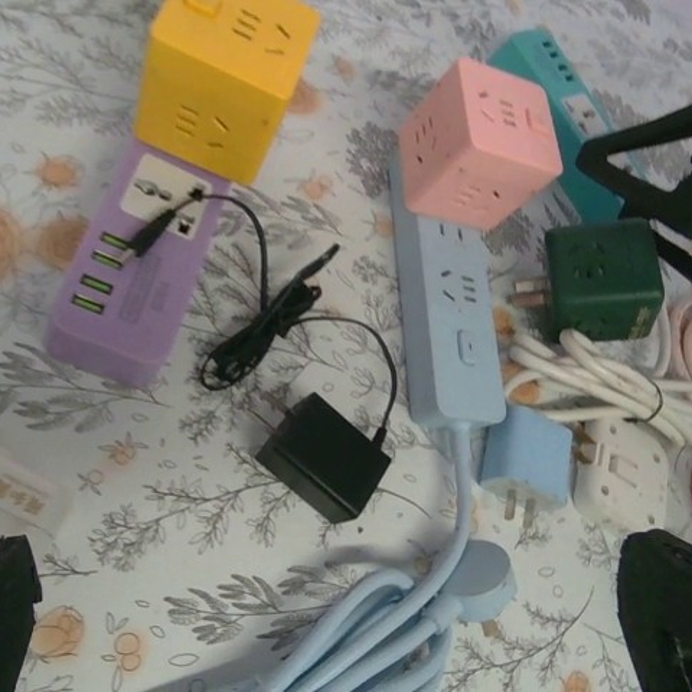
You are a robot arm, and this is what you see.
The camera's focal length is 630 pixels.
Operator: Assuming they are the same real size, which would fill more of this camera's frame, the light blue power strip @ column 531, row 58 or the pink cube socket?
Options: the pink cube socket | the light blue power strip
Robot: the pink cube socket
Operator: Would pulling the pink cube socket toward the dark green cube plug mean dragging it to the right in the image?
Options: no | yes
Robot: yes
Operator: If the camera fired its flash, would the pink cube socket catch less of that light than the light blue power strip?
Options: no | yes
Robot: no
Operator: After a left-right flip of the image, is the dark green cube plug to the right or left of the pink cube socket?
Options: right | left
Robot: left
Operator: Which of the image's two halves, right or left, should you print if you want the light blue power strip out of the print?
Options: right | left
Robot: left
